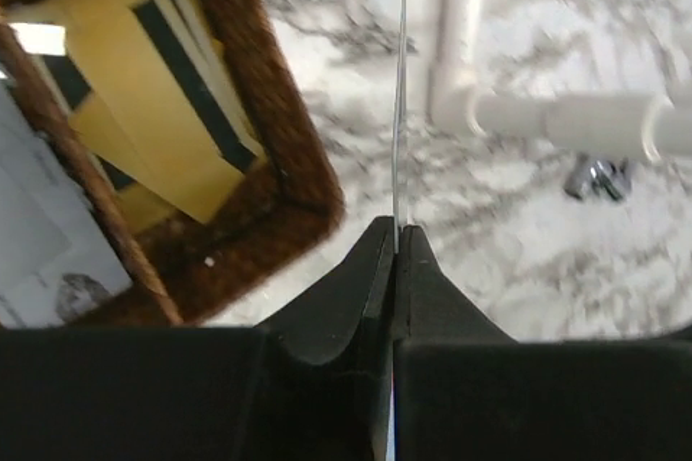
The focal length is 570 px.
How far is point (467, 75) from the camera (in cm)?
39.1
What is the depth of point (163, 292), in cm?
23.5
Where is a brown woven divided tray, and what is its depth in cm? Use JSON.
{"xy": [188, 268], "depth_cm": 29.9}
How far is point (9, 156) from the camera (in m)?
0.25
